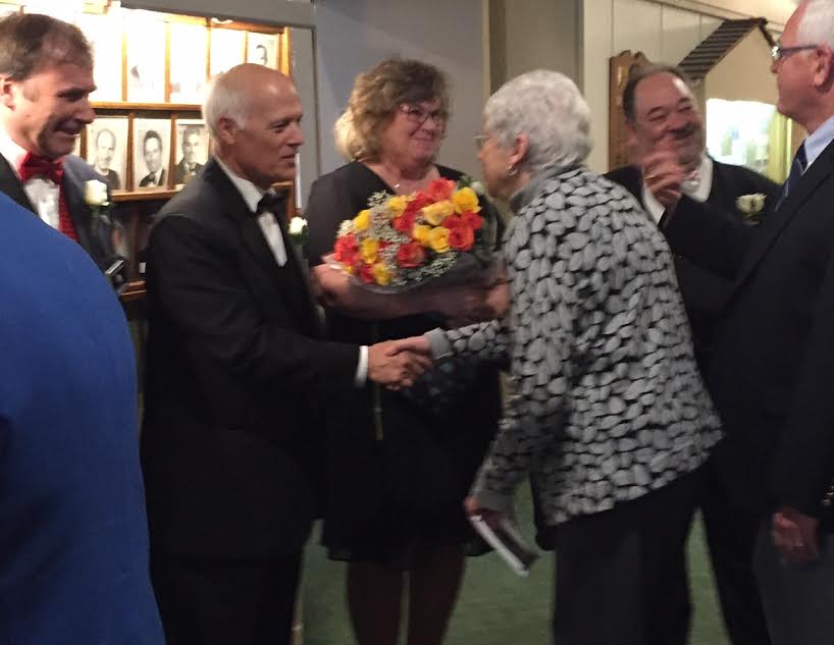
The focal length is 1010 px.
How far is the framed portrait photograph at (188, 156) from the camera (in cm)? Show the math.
Edge pixels: (183, 119), (180, 186)
Real size ≈ 28.5 cm
Size in the image = √((183 - 180)² + (186 - 119)²) = 67 px
Depth = focal length · real size / size in the image = 1010 · 28.5 / 67 = 429.6 cm
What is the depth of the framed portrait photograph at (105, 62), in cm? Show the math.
Edge pixels: (98, 14), (101, 101)
Real size ≈ 33.1 cm
Size in the image = √((101 - 98)² + (101 - 14)²) = 87 px
Depth = focal length · real size / size in the image = 1010 · 33.1 / 87 = 384.3 cm
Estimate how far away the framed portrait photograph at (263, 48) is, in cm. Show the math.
Edge pixels: (263, 33), (263, 65)
Real size ≈ 13.9 cm
Size in the image = 65 - 33 = 32 px
Depth = focal length · real size / size in the image = 1010 · 13.9 / 32 = 438.7 cm
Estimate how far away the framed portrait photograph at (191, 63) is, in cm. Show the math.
Edge pixels: (188, 23), (188, 103)
Real size ≈ 33.1 cm
Size in the image = 103 - 23 = 80 px
Depth = focal length · real size / size in the image = 1010 · 33.1 / 80 = 417.9 cm
